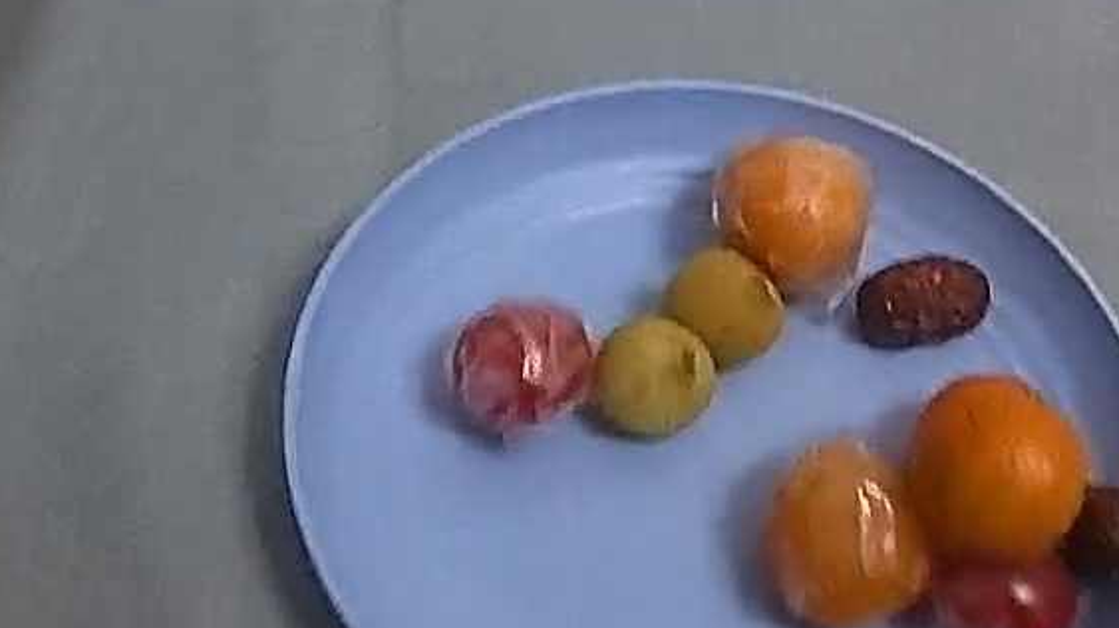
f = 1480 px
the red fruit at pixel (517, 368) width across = 33 mm
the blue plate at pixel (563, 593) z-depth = 309 mm
